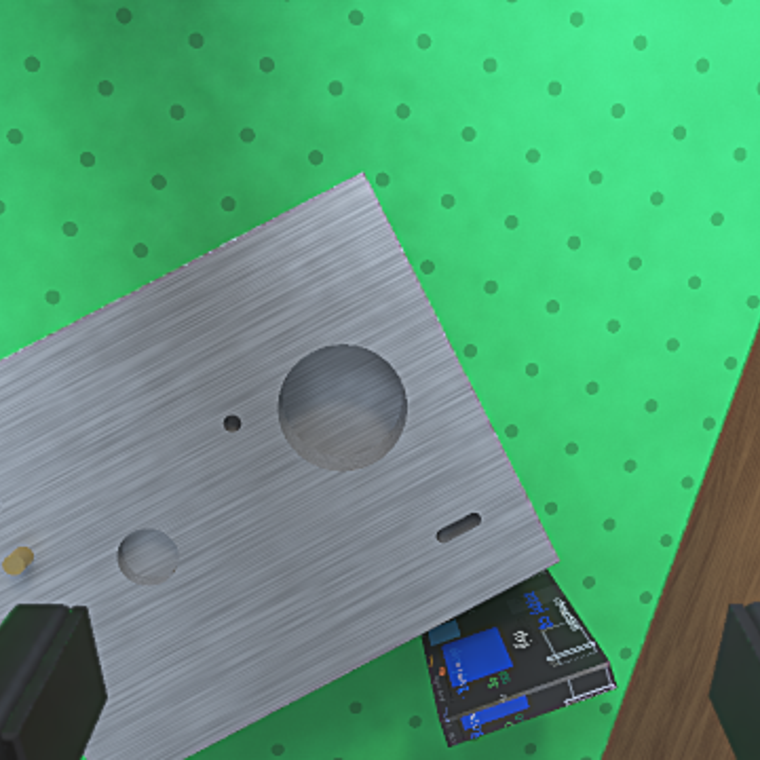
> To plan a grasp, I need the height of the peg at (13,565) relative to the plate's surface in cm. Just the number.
0.7
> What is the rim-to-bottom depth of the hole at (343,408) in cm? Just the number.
1.9
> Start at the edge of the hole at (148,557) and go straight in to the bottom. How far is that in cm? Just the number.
0.6
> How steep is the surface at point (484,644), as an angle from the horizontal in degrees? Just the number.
90
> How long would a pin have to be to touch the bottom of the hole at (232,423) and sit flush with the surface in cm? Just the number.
0.9
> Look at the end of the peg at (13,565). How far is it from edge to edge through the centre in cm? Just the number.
0.6
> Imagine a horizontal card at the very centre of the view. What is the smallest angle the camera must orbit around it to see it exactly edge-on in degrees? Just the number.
81
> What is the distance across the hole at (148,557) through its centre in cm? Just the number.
1.8
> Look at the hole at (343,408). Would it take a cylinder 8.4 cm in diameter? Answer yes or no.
No.
